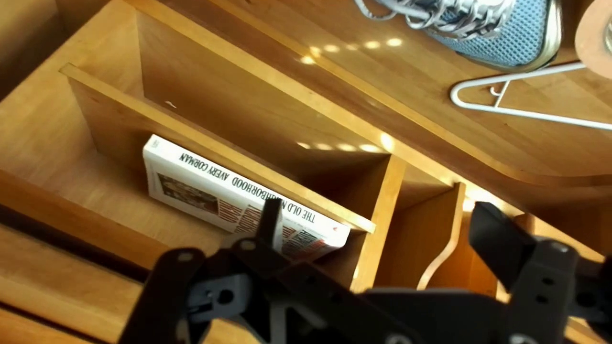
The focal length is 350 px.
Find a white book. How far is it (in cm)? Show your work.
Location: (191, 164)
Edges: (143, 161), (335, 250)
Span in pixels = √((335 − 143)² + (250 − 161)²) = 212 px
Physical span ≈ 17.7 cm
Distance from the camera = focal length × physical span / span in pixels = 350 × 17.7 / 212 = 29.2 cm
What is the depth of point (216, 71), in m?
0.32
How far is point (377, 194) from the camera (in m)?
0.32
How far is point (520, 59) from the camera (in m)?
0.32
